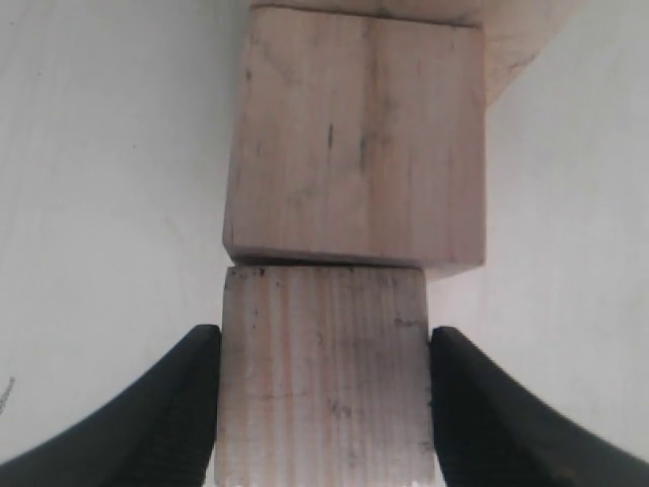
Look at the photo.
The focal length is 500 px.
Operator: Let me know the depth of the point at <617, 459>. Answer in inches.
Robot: Roughly 2.6 inches.
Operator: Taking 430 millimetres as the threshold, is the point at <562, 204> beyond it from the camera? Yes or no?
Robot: No.
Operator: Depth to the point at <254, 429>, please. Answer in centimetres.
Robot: Roughly 7.4 centimetres.
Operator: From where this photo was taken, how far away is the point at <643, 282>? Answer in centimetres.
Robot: Roughly 17.1 centimetres.
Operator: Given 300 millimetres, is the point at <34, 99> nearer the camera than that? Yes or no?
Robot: Yes.
